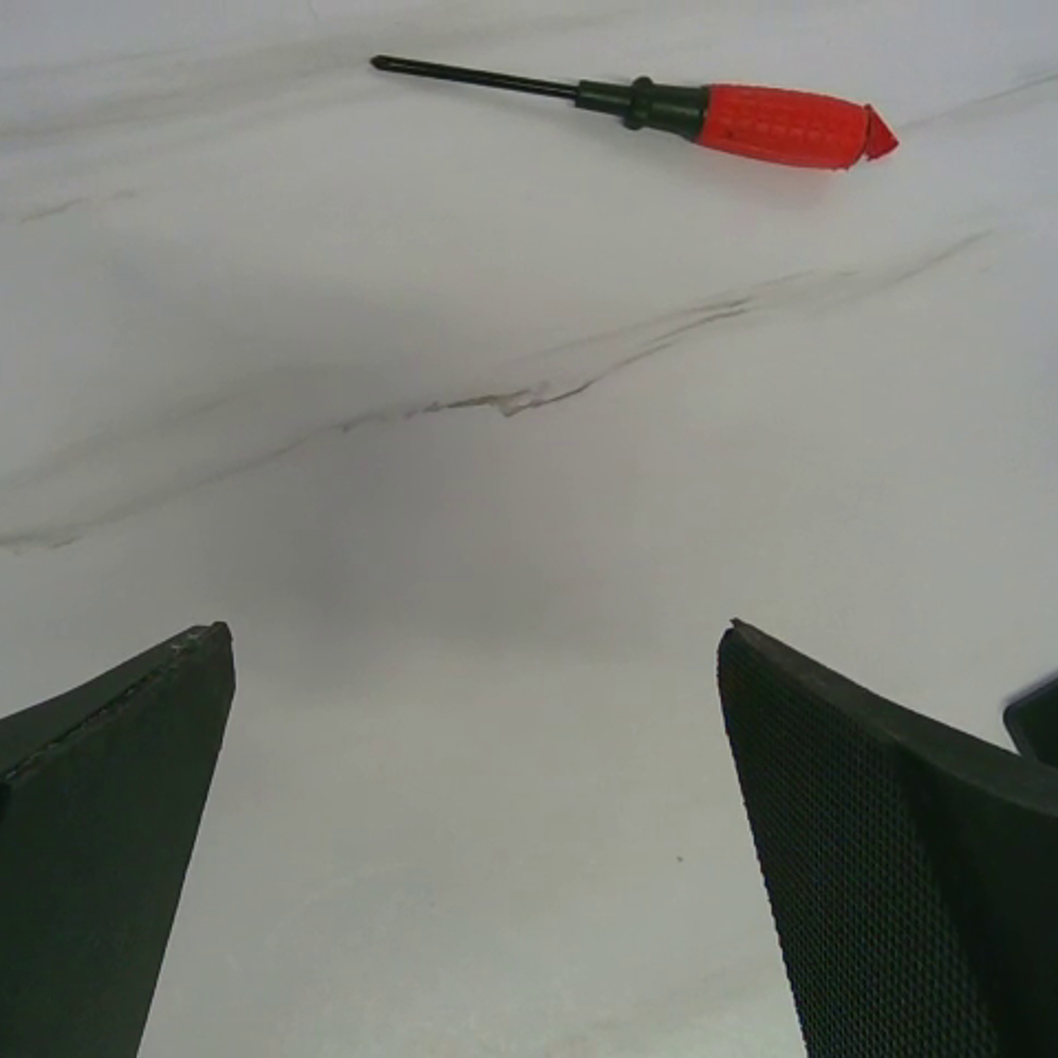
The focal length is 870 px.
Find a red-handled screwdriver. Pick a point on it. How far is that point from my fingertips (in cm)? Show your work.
Where the fingertips would meet: at (437, 635), depth ~ 15.0 cm
Red-handled screwdriver: at (779, 126), depth ~ 28.3 cm
Ahead = object depth - fingertip depth = 28.3 - 15.0 = 13.3 cm
Right of the fingertips ~ 10.7 cm
Down from the fingertips ~ -15.2 cm
Straight-line distance = sqrt(ahead**2 + right**2 + down**2) = sqrt(13.3**2 + 10.7**2 + (-15.2)**2) = 22.9 cm
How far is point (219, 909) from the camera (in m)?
0.222
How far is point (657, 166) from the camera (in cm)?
29.0
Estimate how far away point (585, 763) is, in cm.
24.4
